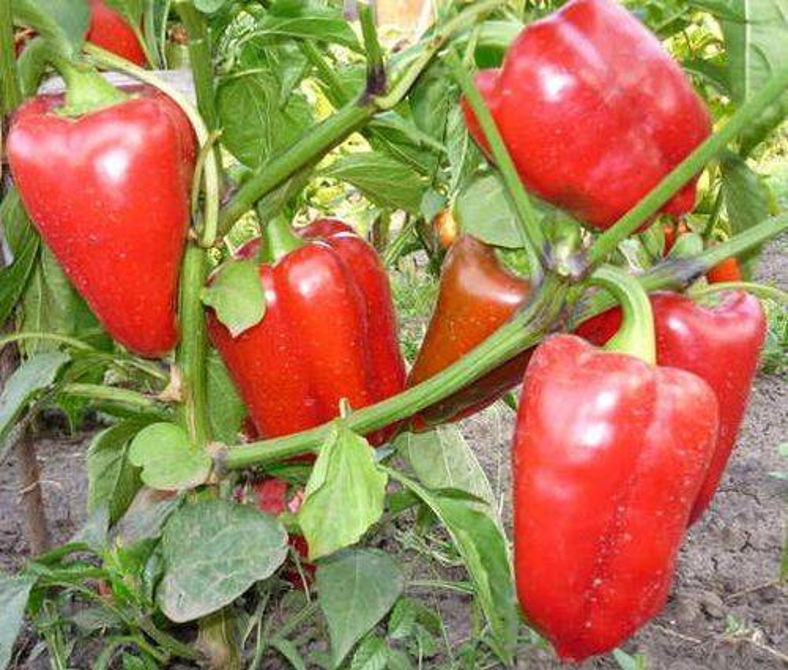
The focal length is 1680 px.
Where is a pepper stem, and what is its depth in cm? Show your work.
Location: (632, 314)
Endpoints: (610, 265), (650, 364)
Size in pixels = √((650 - 610)² + (364 - 265)²) = 107 px
Physical size ≈ 3.8 cm
Depth = focal length × physical size / size in pixels = 1680 × 3.8 / 107 = 59.7 cm
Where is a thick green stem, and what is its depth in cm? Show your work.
Location: (427, 390)
Endpoints: (229, 469), (563, 305)
Size in pixels = √((563 - 229)² + (469 - 305)²) = 372 px
Physical size ≈ 14.0 cm
Depth = focal length × physical size / size in pixels = 1680 × 14.0 / 372 = 63.2 cm
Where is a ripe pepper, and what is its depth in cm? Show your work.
Location: (604, 484)
Endpoints: (579, 658), (632, 282)
Size in pixels = √((632 - 579)² + (658 - 282)²) = 380 px
Physical size ≈ 13.2 cm
Depth = focal length × physical size / size in pixels = 1680 × 13.2 / 380 = 58.4 cm
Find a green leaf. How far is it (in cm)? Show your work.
Location: (479, 562)
Endpoints: (401, 475), (511, 658)
Size in pixels = √((511 - 401)² + (658 - 475)²) = 214 px
Physical size ≈ 8.4 cm
Depth = focal length × physical size / size in pixels = 1680 × 8.4 / 214 = 65.9 cm
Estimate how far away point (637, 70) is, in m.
0.616
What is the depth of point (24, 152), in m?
0.632
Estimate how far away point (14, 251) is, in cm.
74.5
